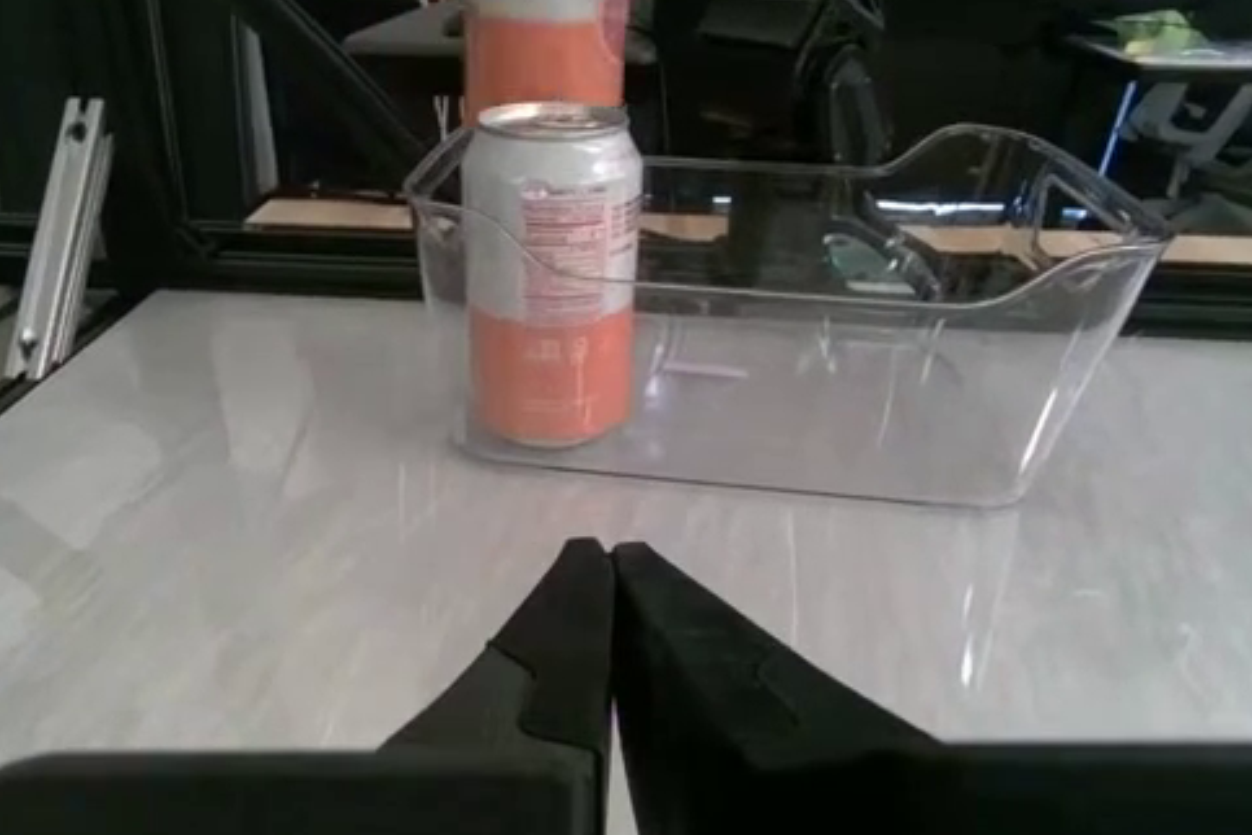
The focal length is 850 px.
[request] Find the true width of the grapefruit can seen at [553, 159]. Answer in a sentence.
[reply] I'd say 58 mm.
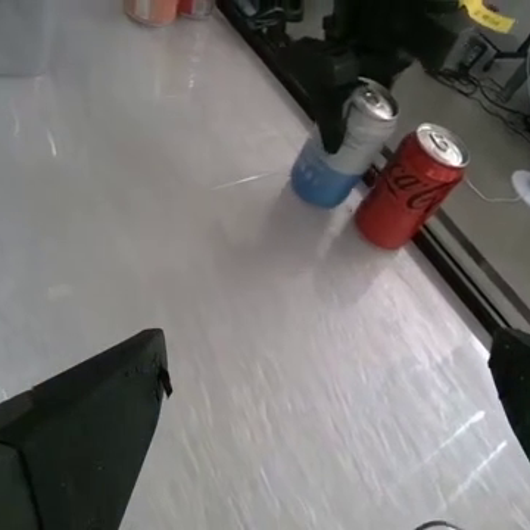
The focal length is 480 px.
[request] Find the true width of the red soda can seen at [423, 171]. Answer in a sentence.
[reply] I'd say 62 mm.
